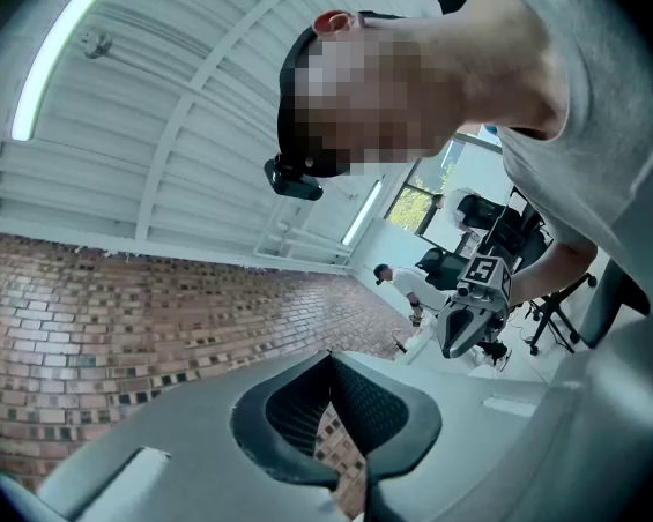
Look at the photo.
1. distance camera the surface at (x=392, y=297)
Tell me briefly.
I'd estimate 2.74 m.
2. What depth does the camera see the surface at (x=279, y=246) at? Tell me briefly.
It's 2.18 m away.
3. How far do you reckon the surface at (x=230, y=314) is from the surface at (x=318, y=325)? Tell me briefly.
Around 0.70 m, point to point.
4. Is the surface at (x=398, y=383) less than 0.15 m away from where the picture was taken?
Yes
